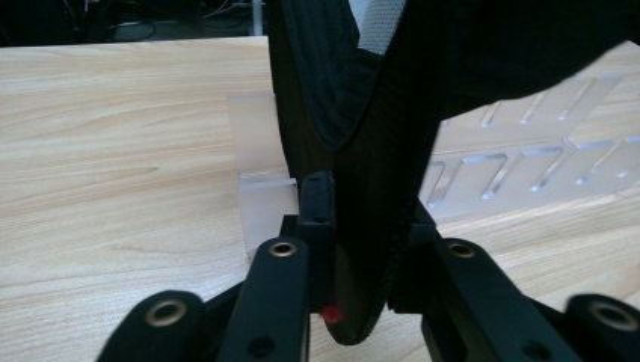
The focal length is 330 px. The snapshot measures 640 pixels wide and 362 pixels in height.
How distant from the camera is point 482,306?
55mm

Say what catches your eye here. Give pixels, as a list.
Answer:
- shoe [390, 169]

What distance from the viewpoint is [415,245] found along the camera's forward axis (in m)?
0.078
